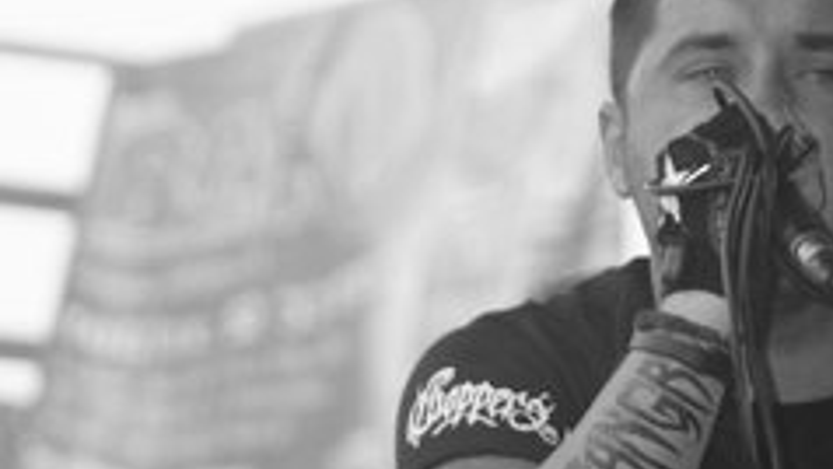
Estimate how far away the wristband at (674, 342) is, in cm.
513.0
